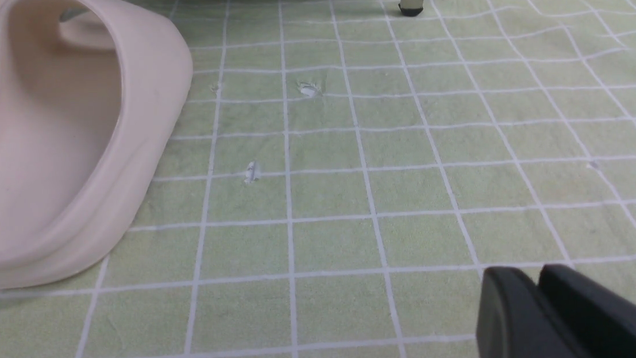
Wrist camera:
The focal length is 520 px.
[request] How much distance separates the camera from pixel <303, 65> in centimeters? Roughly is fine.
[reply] Approx. 43 cm.
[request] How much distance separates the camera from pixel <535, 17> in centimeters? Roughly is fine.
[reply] Approx. 48 cm.
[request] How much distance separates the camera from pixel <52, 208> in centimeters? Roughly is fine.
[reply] Approx. 28 cm.
